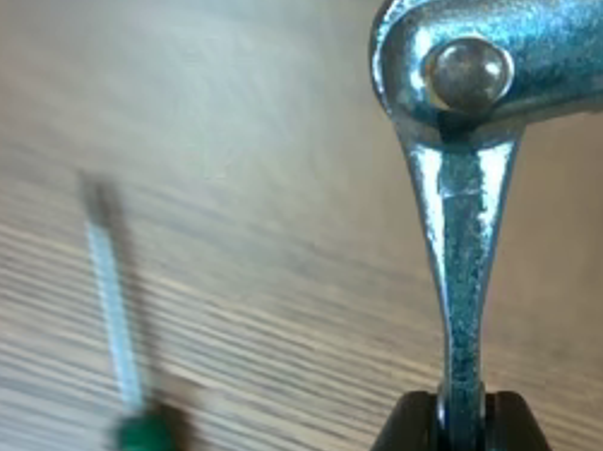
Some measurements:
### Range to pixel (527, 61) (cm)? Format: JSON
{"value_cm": 6.9}

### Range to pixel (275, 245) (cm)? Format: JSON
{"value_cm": 21.9}

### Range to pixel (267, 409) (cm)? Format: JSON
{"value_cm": 22.4}

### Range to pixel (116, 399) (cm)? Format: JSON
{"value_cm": 23.4}

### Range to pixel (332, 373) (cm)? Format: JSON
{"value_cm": 21.8}

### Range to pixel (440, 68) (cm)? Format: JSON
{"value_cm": 7.2}

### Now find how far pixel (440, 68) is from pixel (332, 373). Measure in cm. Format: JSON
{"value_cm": 15.7}

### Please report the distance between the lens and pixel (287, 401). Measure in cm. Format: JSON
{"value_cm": 22.2}

